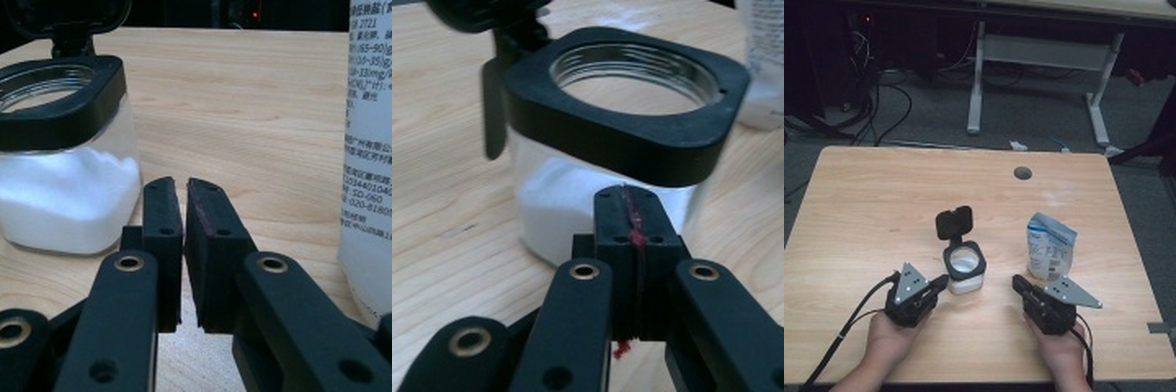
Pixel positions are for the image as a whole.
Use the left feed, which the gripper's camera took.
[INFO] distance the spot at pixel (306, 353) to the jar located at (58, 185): 0.14 m
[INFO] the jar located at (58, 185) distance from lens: 0.16 m
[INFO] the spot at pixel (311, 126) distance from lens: 0.27 m
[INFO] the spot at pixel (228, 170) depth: 0.24 m
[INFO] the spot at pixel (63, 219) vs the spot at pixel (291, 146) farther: The spot at pixel (291, 146)
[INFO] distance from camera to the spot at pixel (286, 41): 0.43 m
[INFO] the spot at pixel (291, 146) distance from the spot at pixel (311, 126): 0.03 m
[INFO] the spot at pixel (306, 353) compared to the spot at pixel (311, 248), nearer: The spot at pixel (306, 353)
